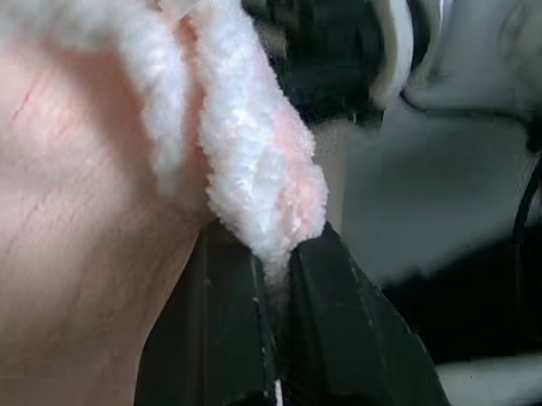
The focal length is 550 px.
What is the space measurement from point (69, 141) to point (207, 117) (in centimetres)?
2.6

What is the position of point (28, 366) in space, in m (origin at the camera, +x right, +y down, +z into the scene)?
(-0.038, 0.026, 0.083)

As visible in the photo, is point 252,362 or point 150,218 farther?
point 150,218

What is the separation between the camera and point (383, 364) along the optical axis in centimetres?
6.6

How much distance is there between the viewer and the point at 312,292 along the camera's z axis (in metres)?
0.07

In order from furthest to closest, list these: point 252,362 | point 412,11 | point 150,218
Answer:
point 412,11, point 150,218, point 252,362

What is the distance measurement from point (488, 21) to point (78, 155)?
0.23 meters

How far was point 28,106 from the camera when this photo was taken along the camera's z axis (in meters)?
0.09

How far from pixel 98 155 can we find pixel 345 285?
43 mm

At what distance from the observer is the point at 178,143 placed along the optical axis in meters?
0.08

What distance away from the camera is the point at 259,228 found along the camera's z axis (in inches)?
2.98

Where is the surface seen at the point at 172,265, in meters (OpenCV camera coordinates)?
(-0.016, 0.010, 0.089)

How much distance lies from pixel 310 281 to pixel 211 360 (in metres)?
0.02

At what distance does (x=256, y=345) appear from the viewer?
66 millimetres

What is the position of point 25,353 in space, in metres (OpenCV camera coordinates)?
(-0.038, 0.024, 0.083)

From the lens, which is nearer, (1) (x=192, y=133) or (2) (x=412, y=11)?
(1) (x=192, y=133)

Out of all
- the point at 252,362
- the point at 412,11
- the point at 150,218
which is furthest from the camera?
the point at 412,11

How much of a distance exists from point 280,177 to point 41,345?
0.151 ft

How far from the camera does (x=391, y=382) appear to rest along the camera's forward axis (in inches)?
2.54

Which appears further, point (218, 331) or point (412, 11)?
point (412, 11)

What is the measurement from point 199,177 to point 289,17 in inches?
6.50

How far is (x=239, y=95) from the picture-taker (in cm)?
7.6

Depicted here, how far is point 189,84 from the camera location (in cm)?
7.8
